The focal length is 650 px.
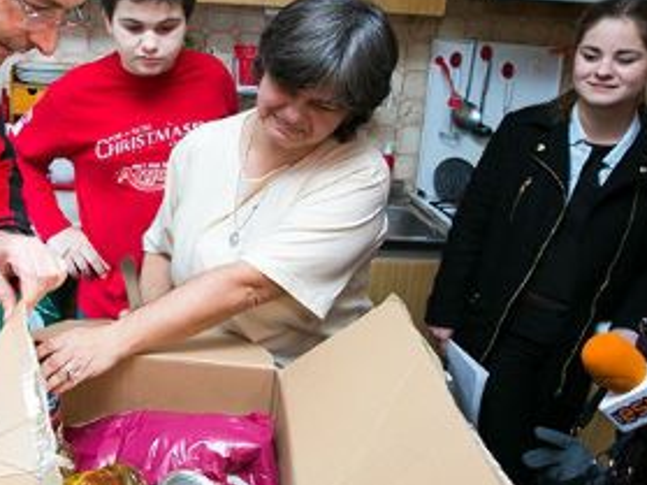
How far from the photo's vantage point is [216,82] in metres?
1.63

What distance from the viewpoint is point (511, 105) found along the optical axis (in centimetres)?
285

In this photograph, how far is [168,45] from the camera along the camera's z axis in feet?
4.75

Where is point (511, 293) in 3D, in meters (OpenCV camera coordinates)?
(0.43, 0.11, 1.67)

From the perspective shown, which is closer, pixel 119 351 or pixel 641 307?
pixel 119 351

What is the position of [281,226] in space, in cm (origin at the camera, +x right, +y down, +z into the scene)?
(-7, -3, 105)

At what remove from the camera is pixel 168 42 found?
1.45 m

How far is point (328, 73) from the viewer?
38.6 inches

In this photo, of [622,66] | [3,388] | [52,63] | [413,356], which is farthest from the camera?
[52,63]

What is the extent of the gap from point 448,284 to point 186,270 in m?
0.81

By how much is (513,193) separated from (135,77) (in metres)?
0.96

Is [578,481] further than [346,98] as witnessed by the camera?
Yes

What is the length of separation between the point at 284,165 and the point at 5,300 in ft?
1.71

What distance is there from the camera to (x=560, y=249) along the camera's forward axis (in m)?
1.63

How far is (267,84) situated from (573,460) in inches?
32.9

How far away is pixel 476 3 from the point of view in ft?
8.96

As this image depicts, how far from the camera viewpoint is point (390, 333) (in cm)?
90

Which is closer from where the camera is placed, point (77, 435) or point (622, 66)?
point (77, 435)

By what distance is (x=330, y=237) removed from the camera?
1049 mm

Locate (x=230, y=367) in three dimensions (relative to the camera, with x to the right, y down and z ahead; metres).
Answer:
(-0.14, 0.18, 0.98)

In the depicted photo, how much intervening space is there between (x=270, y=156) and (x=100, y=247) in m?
0.64

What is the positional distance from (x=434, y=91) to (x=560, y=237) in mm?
1337

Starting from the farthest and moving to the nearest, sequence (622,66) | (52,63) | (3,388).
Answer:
1. (52,63)
2. (622,66)
3. (3,388)
